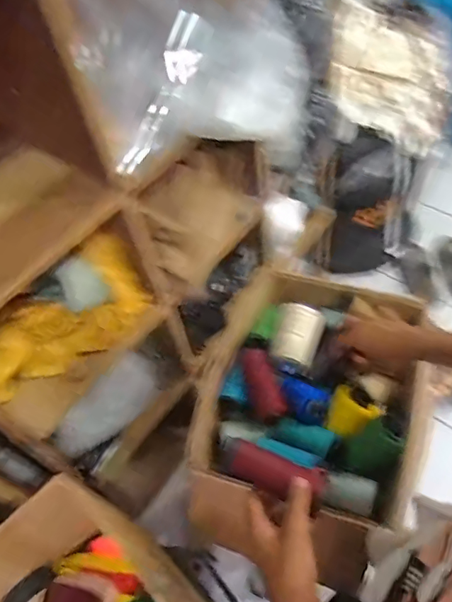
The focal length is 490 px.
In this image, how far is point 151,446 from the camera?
1432 millimetres

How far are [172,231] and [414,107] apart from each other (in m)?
0.93

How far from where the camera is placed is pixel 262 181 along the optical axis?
3.657 feet

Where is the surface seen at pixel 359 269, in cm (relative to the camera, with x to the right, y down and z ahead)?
(48.3, -11.2, 175.5)

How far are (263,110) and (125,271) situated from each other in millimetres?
368

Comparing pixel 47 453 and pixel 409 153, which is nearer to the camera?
pixel 47 453

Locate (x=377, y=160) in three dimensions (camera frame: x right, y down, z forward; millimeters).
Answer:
(460, -426, 1472)

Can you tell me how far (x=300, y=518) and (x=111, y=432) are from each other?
0.77 metres

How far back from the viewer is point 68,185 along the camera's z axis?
0.78m

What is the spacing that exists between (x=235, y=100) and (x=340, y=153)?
66.4cm

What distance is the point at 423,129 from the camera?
1485mm

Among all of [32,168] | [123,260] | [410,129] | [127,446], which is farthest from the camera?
[410,129]

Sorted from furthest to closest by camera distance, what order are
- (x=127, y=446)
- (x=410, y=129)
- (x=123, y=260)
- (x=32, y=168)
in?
1. (x=410, y=129)
2. (x=127, y=446)
3. (x=123, y=260)
4. (x=32, y=168)

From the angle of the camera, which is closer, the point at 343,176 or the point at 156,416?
the point at 156,416

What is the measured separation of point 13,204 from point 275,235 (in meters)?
0.65

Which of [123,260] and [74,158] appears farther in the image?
[123,260]

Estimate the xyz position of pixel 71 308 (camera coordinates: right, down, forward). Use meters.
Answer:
(-0.267, 0.013, 0.876)

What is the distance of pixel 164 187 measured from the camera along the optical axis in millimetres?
872

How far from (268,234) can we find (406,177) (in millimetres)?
659

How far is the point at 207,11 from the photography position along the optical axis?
761mm

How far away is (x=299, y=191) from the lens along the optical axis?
144.2 centimetres

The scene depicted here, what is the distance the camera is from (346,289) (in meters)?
0.83

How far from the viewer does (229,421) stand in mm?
762
